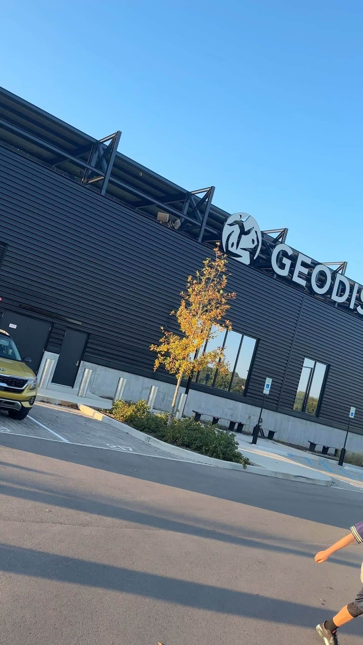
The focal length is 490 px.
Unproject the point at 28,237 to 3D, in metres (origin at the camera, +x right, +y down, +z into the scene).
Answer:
(-5.74, -3.18, 18.47)

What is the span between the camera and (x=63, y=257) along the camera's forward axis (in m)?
19.2

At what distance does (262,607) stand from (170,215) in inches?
797

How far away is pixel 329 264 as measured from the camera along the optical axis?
2928 centimetres

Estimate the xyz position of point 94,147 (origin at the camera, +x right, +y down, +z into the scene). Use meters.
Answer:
(-3.56, -7.13, 20.08)

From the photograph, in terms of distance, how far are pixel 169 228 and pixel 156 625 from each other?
19289 mm

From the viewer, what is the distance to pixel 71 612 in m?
3.58

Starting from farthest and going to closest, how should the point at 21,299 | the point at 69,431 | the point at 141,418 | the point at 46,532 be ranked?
1. the point at 21,299
2. the point at 141,418
3. the point at 69,431
4. the point at 46,532

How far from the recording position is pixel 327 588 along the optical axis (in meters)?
5.57

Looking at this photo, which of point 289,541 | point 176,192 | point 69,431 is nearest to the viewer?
point 289,541

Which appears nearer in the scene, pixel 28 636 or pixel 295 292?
pixel 28 636

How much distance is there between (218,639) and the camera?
378cm

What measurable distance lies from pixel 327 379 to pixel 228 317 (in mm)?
8857

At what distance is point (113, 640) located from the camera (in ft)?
11.1

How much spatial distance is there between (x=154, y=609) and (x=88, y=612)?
59cm

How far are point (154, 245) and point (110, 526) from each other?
663 inches

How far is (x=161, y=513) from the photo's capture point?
265 inches

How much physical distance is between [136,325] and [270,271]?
959 cm

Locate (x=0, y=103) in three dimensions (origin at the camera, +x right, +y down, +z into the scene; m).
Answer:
(-6.92, -8.35, 18.80)

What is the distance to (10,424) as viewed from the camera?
10.3 m

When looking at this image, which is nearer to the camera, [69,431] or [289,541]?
[289,541]

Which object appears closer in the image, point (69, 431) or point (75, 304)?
point (69, 431)

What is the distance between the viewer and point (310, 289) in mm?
27641
